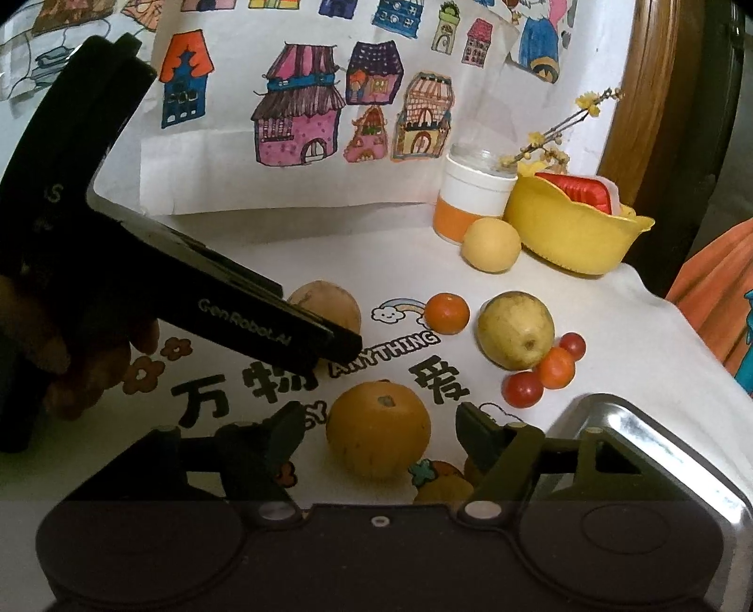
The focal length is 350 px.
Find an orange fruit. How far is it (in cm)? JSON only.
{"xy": [445, 313], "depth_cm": 24.7}
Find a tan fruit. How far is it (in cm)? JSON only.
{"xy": [516, 326], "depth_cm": 20.8}
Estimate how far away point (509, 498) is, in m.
0.059
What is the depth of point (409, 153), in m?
0.339
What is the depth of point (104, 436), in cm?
13.9
